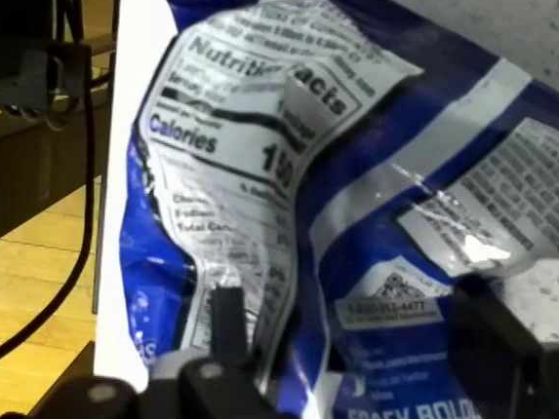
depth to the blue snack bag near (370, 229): 15.6 centimetres
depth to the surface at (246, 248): 15.2 centimetres
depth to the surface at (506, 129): 15.1 centimetres
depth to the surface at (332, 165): 15.2 centimetres
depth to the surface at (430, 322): 16.6 centimetres
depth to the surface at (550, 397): 11.7 centimetres
